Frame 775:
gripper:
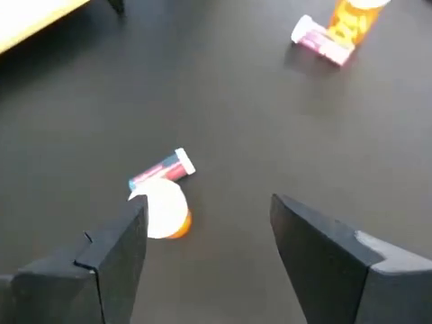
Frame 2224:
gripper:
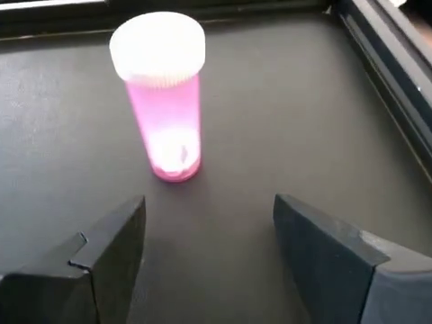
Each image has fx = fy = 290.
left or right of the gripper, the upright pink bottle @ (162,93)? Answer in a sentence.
That's left.
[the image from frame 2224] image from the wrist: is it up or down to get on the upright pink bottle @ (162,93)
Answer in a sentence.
Shift up.
